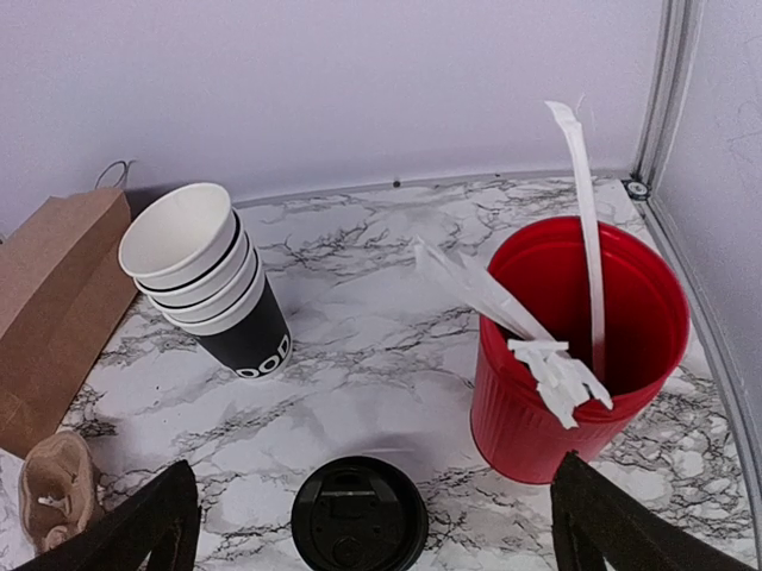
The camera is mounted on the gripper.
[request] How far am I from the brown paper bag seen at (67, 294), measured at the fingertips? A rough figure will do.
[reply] That's about 42 cm.
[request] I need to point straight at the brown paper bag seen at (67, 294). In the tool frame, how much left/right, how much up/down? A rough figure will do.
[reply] It's 32 cm left and 8 cm down in the gripper's frame.
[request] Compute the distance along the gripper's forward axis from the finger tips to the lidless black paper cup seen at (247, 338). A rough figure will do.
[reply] About 18 cm.
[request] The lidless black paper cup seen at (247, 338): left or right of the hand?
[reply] Left, judging by the image.
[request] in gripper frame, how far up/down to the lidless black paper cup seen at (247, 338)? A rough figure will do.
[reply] You'd move 8 cm down.
